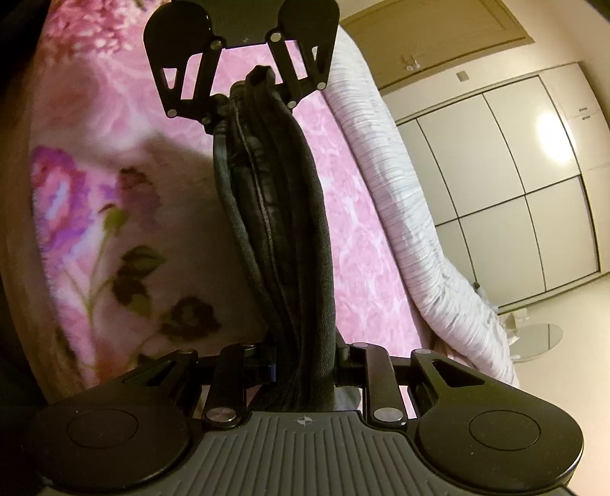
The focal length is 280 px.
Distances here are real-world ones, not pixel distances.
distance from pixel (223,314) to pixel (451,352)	0.886 m.
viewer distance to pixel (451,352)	0.857 m.
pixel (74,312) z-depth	0.126 m.
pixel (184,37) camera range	0.109 m.
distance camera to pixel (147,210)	0.191 m.
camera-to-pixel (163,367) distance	0.078 m.
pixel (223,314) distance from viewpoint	0.227 m.
